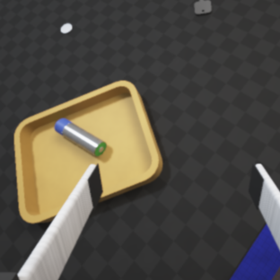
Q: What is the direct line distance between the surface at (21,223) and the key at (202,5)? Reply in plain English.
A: Best guess: 15.3 inches.
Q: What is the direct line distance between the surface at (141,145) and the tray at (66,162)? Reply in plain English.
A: Best guess: 4.0 inches.
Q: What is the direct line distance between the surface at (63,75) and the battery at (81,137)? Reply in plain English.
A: Best guess: 5.1 inches.
